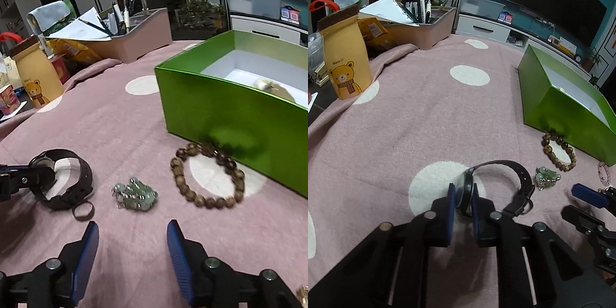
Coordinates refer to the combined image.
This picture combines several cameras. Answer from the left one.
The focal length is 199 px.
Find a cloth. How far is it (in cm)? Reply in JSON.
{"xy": [136, 288], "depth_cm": 11.7}
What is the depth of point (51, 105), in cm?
31.7
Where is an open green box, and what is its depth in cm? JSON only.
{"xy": [265, 126], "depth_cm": 11.3}
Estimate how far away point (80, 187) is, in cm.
16.4
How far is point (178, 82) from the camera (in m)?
0.145
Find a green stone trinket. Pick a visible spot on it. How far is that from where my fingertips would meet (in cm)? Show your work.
Where the fingertips would meet: pixel (135, 230), depth ≈ 12.9 cm
Green stone trinket: pixel (136, 194), depth ≈ 15.2 cm
Forward = object depth − fingertip depth = 15.2 − 12.9 = 2.3 cm
Right of the fingertips ≈ 0.1 cm
Down from the fingertips ≈ -2.1 cm
Total distance = √(forward² + right² + down²) = √(2.3² + 0.1² + (-2.1)²) = 3.1 cm
